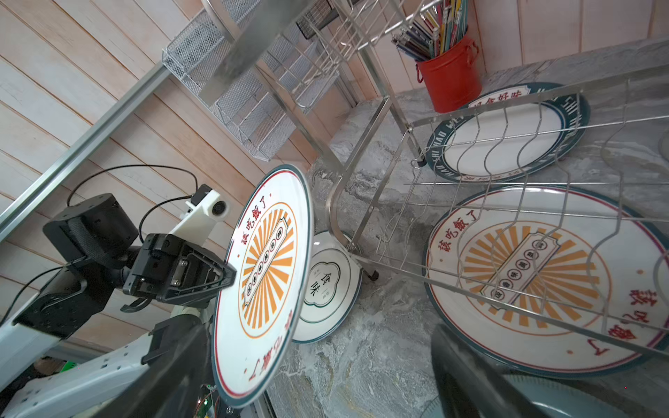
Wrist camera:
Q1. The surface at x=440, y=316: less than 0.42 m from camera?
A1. yep

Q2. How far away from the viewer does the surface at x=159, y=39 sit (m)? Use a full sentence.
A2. The surface at x=159, y=39 has a depth from the camera of 0.557 m.

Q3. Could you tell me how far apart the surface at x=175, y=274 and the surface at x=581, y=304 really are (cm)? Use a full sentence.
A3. Going straight from the surface at x=175, y=274 to the surface at x=581, y=304 covers 40.9 cm.

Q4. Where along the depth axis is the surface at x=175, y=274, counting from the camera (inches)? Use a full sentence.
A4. The distance from the camera to the surface at x=175, y=274 is 10.4 in.

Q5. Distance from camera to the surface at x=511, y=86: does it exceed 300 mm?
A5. yep

